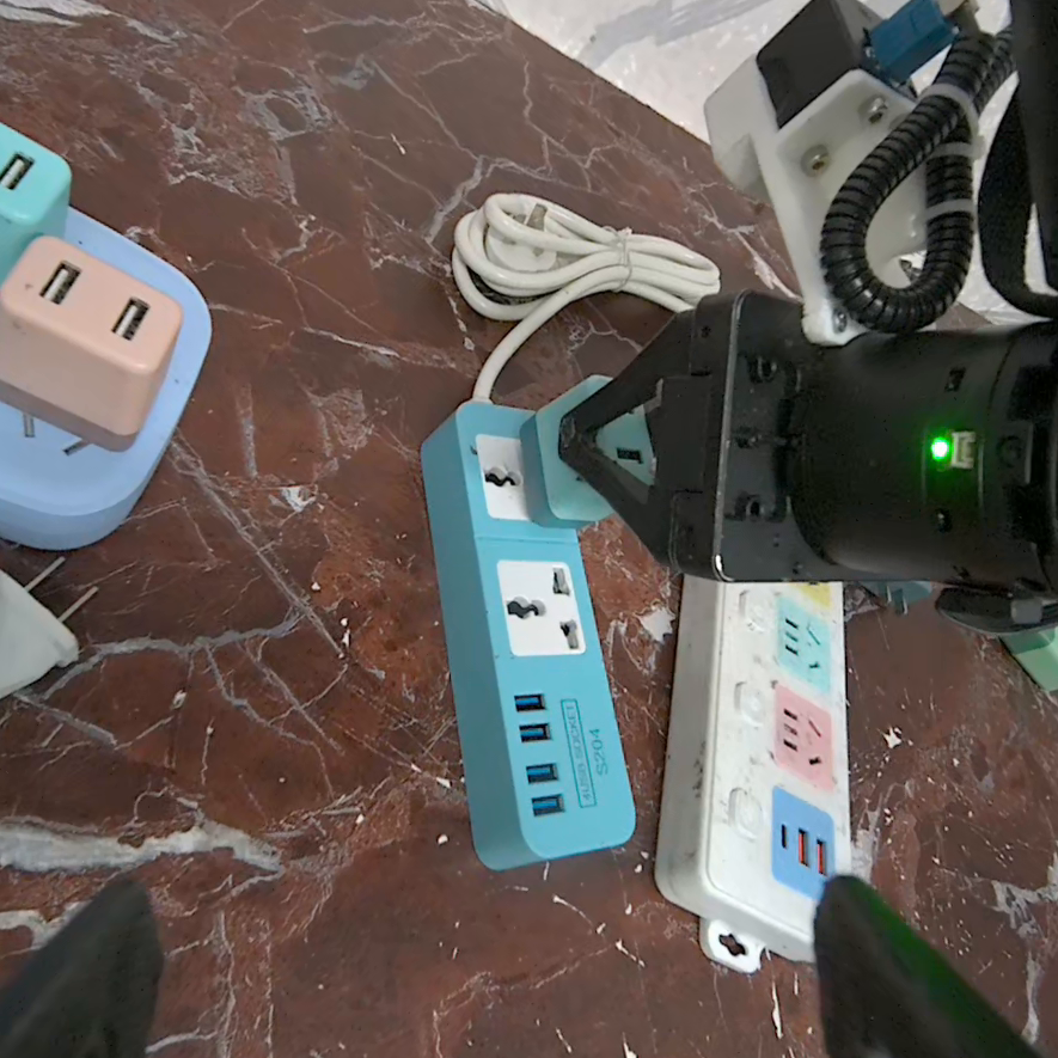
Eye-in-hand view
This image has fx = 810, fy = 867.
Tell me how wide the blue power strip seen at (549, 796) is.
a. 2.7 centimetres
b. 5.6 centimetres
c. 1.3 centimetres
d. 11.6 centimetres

b. 5.6 centimetres

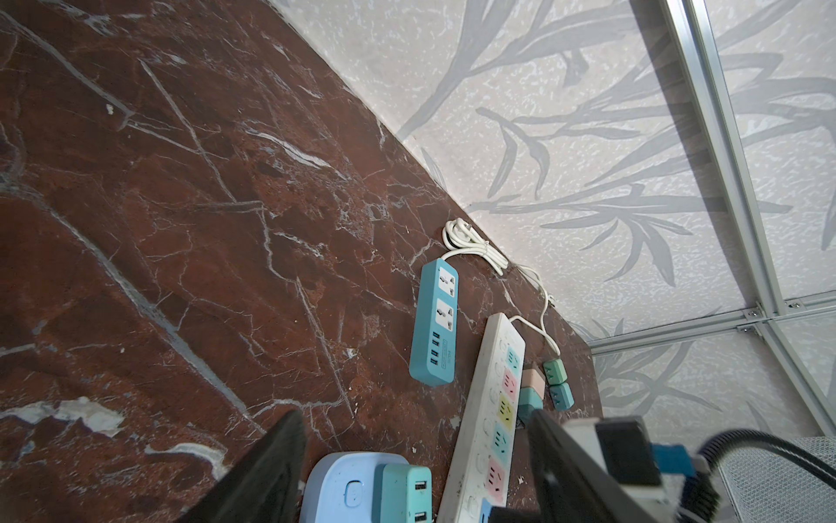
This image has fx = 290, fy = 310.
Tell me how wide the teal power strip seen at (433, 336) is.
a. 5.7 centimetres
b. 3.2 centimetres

a. 5.7 centimetres

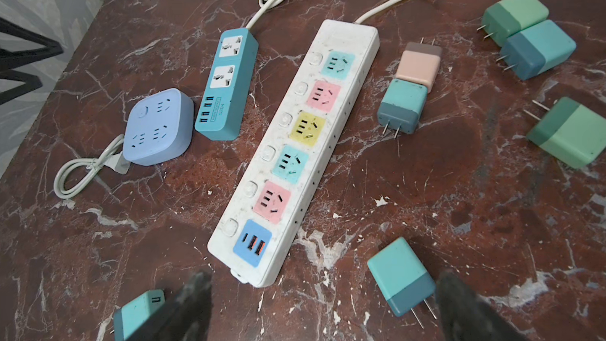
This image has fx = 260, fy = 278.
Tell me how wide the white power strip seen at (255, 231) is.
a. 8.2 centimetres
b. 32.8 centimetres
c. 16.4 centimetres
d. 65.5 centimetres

a. 8.2 centimetres

